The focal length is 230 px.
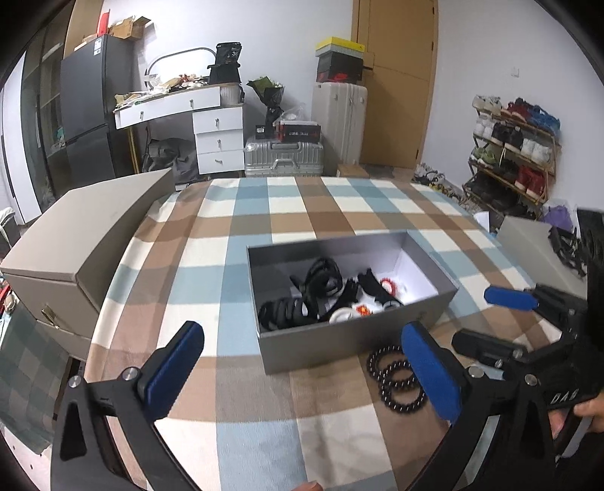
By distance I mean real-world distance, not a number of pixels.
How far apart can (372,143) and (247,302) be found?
217.5 cm

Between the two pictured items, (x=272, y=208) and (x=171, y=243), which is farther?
(x=272, y=208)

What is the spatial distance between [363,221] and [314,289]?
214 millimetres

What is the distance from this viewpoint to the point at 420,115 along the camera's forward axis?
5.824 feet

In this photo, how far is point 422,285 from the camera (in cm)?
23.1

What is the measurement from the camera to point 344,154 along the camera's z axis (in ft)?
4.935

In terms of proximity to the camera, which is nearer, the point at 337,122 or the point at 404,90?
the point at 337,122

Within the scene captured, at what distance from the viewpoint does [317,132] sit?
1224 millimetres

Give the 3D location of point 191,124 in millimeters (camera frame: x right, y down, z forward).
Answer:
(-932, -1125, 1557)

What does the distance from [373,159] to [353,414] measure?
2.293 meters

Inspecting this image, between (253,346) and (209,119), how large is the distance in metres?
1.535

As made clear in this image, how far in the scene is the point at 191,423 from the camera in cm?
13.4

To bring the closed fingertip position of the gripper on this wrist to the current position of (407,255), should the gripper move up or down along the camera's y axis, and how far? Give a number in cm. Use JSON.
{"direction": "up", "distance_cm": 3.9}

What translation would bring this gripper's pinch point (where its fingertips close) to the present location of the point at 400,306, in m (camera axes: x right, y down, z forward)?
(0.074, 0.002, 0.032)

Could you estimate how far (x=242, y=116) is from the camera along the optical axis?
127.7cm

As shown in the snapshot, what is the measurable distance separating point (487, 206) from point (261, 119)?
1.860 metres

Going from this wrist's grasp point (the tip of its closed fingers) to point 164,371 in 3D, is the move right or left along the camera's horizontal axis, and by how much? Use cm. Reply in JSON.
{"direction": "left", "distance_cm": 4.9}

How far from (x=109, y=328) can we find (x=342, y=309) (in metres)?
0.256

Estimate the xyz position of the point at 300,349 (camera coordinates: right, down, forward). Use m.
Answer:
(-0.002, 0.067, 0.161)

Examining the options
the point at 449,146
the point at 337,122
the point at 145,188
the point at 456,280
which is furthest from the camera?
the point at 449,146

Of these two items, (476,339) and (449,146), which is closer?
(476,339)

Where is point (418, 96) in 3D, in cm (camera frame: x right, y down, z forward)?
(113.0, -157.0, 164.6)

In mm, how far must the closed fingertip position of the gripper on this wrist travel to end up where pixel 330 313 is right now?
95

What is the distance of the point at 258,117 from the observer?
163.9 cm

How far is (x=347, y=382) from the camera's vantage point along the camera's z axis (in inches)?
6.95

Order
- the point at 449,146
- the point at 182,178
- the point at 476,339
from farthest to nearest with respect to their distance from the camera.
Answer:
the point at 449,146, the point at 182,178, the point at 476,339

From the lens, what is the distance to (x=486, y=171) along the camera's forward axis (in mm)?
1116
